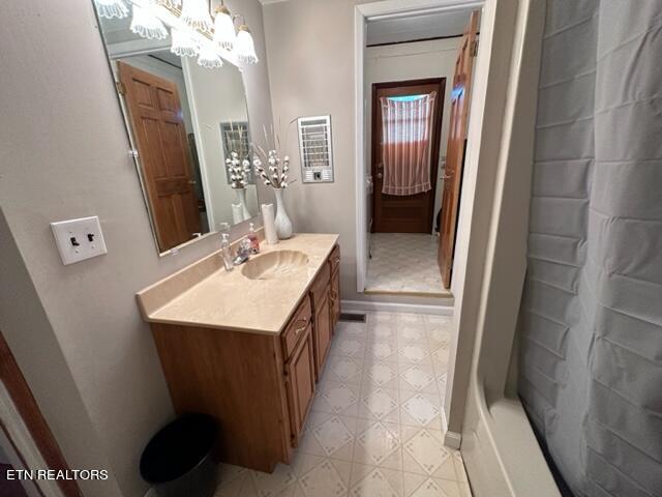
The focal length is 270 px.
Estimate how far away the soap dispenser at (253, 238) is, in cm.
183.5
